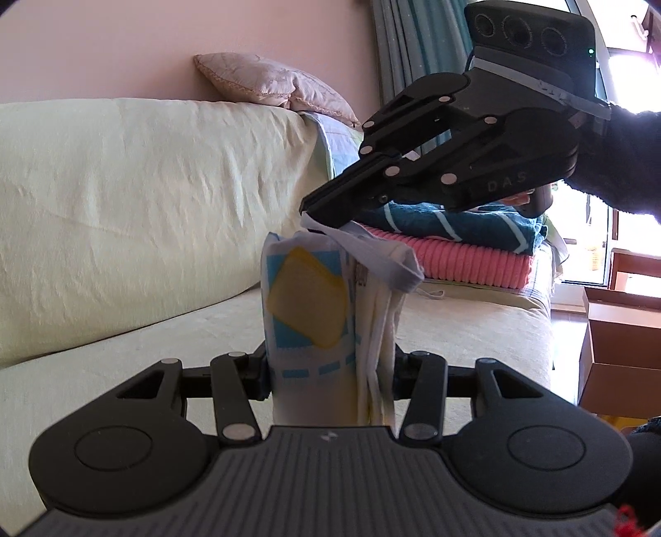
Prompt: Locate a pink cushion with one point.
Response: (273, 83)

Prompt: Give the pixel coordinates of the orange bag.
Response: I can't tell, because I don't see any orange bag.

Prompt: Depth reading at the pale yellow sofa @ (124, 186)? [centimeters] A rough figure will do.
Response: Approximately 40 centimetres

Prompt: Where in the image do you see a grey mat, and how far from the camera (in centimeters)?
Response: I'd need a view that shows the grey mat, and this one doesn't.

